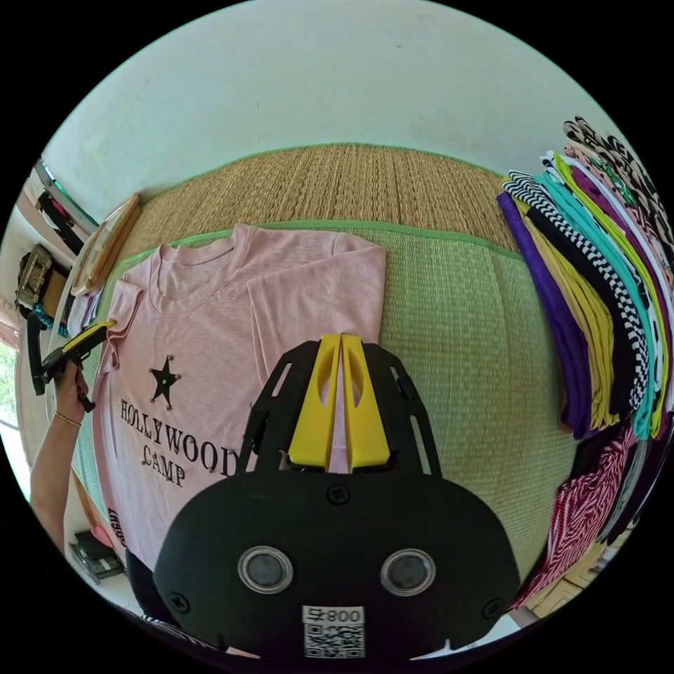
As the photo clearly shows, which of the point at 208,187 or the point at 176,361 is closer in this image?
the point at 176,361

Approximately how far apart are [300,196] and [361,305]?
245 millimetres

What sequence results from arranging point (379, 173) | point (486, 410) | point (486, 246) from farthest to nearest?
1. point (379, 173)
2. point (486, 246)
3. point (486, 410)

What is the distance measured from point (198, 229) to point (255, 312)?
0.277 meters

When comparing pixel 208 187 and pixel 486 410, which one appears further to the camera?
pixel 208 187

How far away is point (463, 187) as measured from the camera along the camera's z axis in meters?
0.273

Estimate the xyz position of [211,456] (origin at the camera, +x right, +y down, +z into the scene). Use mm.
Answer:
(-168, 150, 200)

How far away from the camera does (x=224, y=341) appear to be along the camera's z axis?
0.768ft

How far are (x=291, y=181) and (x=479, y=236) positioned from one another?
1.165ft

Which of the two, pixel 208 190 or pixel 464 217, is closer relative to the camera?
pixel 464 217

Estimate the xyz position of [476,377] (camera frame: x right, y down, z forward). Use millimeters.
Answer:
(159, 40, 194)

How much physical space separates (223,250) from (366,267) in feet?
0.761

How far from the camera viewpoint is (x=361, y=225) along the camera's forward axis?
10.15 inches

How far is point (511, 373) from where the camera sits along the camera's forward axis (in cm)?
18.9

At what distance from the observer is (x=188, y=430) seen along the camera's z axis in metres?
0.211

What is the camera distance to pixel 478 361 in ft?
0.650

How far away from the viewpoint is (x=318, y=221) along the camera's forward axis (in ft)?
0.877

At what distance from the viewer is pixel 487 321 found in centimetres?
20.7

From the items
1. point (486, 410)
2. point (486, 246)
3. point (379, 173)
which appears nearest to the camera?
point (486, 410)

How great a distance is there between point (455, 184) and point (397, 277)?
0.283 meters

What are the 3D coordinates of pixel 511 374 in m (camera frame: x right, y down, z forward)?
(0.216, 0.040, 0.189)

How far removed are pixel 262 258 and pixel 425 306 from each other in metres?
0.229

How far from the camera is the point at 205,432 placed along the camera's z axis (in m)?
0.209
